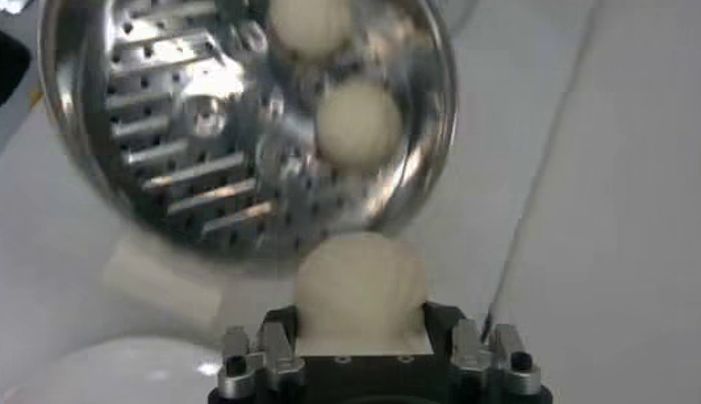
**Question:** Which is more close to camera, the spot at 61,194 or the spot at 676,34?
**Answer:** the spot at 61,194

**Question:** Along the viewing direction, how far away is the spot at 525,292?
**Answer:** 54.8 cm

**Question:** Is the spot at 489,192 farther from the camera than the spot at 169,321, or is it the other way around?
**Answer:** the spot at 489,192

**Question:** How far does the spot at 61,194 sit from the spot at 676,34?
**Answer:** 74.7 cm

